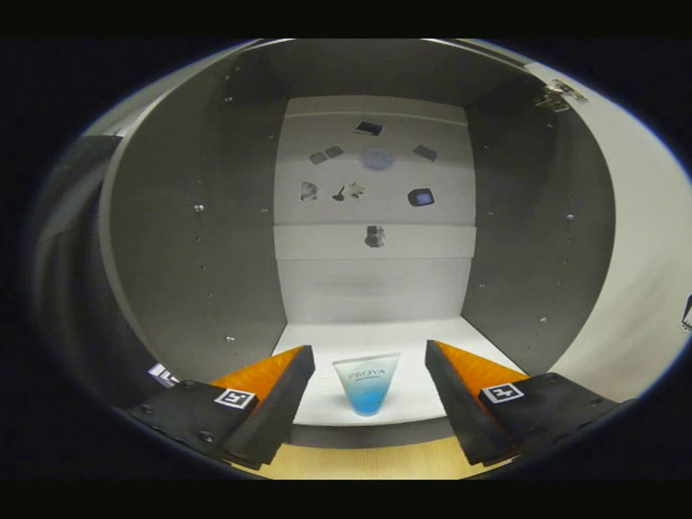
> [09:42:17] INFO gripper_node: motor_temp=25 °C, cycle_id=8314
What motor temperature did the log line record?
The log recorded a motor temperature of 25 °C.
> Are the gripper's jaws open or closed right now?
The jaws are open, with a gap between them.
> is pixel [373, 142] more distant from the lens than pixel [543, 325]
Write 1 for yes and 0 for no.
1
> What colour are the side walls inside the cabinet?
The inner side walls are dark grey.
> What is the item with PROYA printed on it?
It's a squeeze tube, probably of some skincare product.
